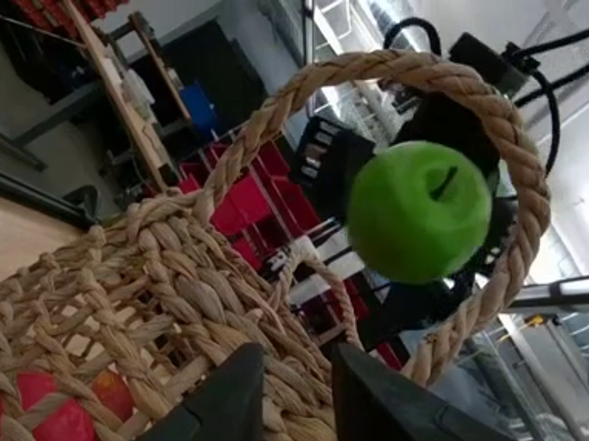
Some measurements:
If the loop handle were reflected across the gripper in the camera view, which side of the gripper would it end up on, right or left? left
What sign is the loop handle's horizontal offset from centre if rightward counts as positive, positive or negative? positive
